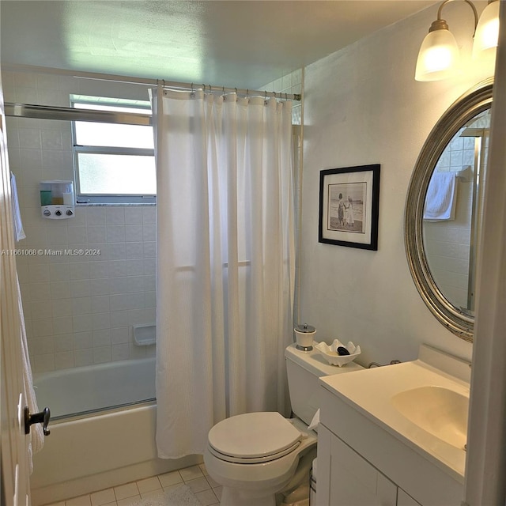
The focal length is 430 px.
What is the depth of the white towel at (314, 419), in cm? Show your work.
Endpoints: (319, 408), (309, 429)
True size ≈ 11.0 cm
Size in pixels = √((319 − 309)² + (429 − 408)²) = 23 px
Distance = focal length × true size ÷ size in pixels = 430 × 11.0 ÷ 23 = 205.7 cm
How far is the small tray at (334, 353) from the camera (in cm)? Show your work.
Endpoints: (314, 346), (360, 354)
True size ≈ 22.6 cm
Size in pixels = √((360 − 314)² + (354 − 346)²) = 47 px
Distance = focal length × true size ÷ size in pixels = 430 × 22.6 ÷ 47 = 206.8 cm
